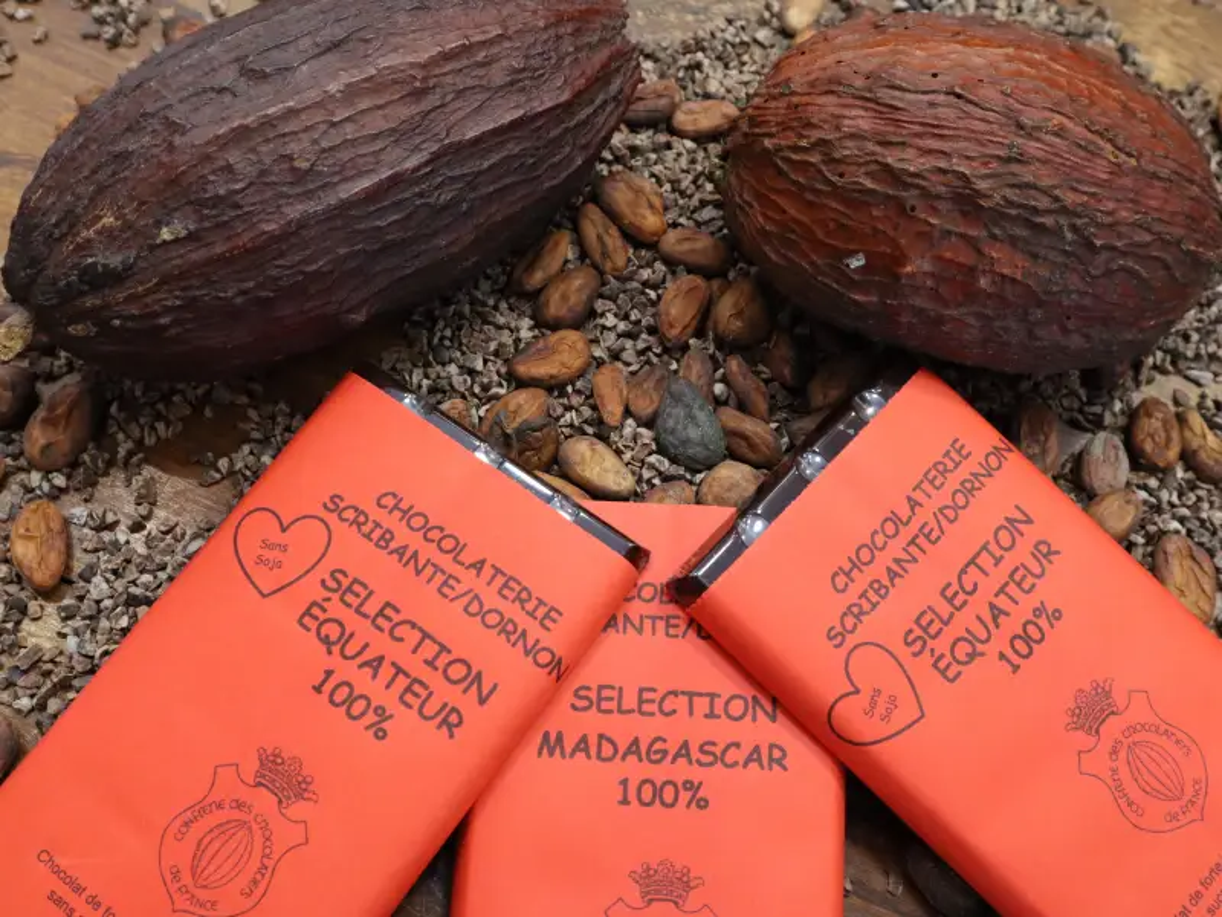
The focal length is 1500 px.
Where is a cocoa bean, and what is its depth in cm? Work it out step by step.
Position in the image: (60, 425)
Endpoints: (38, 469), (83, 379)
Size in pixels = sqrt((83 - 38)^2 + (469 - 379)^2) = 101 px
Physical size: about 2.2 cm
Distance from the camera = focal length * physical size / size in pixels = 1500 * 2.2 / 101 = 32.7 cm
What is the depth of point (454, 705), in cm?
29.3
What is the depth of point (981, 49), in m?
0.31
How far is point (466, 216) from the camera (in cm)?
31.0
